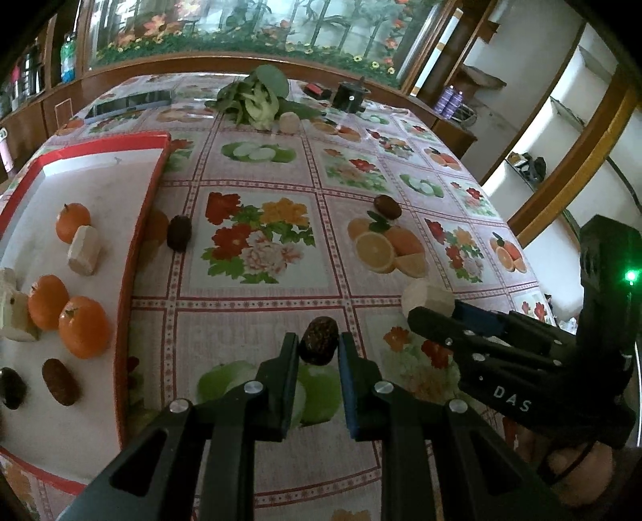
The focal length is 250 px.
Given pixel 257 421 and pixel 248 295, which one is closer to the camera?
pixel 257 421

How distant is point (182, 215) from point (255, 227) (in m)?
0.063

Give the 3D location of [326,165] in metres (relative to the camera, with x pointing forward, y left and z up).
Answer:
(0.272, -0.011, 0.132)

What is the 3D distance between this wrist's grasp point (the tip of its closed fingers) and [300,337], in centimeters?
2.5

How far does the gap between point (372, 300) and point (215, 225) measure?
13.6 cm

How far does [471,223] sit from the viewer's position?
1.039 ft

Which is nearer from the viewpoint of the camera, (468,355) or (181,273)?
(468,355)

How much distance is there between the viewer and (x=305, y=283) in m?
0.177

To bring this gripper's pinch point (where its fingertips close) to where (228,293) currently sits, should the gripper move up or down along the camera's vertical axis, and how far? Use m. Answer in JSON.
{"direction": "up", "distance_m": 0.023}

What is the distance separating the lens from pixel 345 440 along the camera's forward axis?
12.4 centimetres

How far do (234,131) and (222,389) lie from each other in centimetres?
29.2

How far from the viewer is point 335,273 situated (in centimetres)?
19.0

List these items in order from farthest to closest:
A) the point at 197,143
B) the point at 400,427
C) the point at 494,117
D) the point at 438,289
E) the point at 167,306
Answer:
the point at 494,117 > the point at 197,143 > the point at 438,289 > the point at 167,306 > the point at 400,427

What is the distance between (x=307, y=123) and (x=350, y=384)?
0.374 metres

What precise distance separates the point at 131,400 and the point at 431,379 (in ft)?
0.671

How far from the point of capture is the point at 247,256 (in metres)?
0.173

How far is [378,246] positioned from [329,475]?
19.0 cm

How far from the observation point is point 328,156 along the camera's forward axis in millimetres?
287

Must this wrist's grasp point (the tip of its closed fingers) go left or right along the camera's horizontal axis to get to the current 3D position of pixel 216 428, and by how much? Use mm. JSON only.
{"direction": "left", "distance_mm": 28}

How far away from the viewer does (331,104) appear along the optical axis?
1.438 feet

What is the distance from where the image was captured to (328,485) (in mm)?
104

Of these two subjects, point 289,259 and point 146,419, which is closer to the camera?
point 146,419

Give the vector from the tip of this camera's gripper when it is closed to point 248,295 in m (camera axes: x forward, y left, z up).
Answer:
(0.027, 0.045, 0.022)

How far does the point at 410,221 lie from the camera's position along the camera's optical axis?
26.5 cm

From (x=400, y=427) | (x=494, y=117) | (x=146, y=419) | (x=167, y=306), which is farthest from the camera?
(x=494, y=117)

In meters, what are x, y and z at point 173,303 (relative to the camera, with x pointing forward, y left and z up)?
(0.137, 0.091, -0.017)

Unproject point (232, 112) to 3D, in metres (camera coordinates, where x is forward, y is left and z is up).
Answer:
(0.287, 0.123, 0.239)
